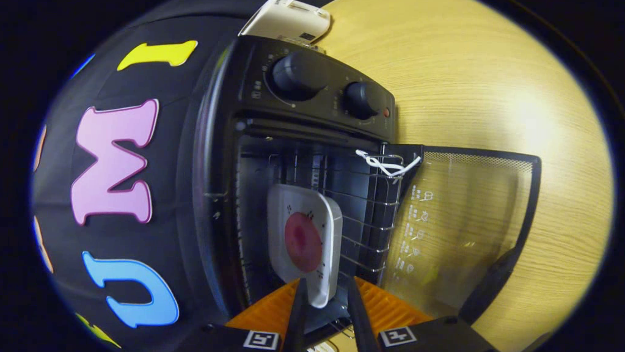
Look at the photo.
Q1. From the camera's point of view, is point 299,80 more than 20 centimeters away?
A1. no

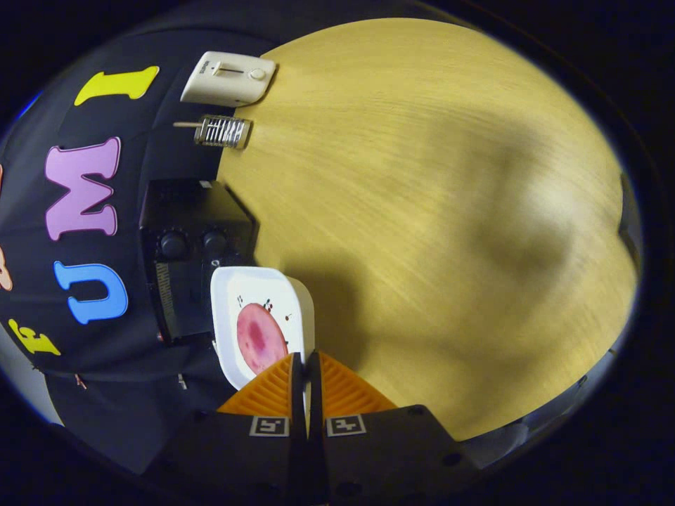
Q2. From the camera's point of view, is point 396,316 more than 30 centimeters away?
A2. no

